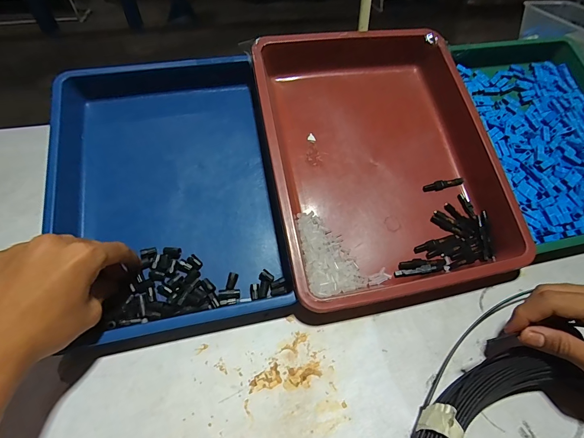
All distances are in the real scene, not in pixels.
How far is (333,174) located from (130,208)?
0.239m

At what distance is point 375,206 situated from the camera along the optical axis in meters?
0.403

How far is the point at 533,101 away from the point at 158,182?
0.534m

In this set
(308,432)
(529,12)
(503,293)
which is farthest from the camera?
(529,12)

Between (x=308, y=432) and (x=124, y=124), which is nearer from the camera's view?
(x=308, y=432)

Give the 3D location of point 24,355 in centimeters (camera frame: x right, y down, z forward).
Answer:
(-16.8, 8.7, 23.0)

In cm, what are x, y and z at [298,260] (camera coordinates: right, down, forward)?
(0.7, 4.1, 32.4)

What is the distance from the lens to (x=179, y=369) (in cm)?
31.7

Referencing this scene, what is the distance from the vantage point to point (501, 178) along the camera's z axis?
36.5cm

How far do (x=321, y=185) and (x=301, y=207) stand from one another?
4.3cm

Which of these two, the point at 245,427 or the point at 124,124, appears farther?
the point at 124,124

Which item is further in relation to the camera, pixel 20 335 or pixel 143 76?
pixel 143 76

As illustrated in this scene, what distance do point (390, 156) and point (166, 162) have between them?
0.925ft

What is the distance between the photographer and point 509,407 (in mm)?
267

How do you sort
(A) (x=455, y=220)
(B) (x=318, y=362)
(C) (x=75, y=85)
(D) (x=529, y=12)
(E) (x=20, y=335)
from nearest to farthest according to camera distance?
(E) (x=20, y=335) < (B) (x=318, y=362) < (A) (x=455, y=220) < (C) (x=75, y=85) < (D) (x=529, y=12)

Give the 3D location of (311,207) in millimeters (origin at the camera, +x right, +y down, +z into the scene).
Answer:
(25, -13, 393)

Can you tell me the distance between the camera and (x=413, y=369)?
298 mm

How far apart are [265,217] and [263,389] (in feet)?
0.595

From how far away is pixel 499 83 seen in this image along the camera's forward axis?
1.537ft

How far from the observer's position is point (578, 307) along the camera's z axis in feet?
0.743

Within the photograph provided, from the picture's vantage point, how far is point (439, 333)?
0.319m

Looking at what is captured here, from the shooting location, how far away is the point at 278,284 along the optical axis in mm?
360

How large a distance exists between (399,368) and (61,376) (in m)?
0.307
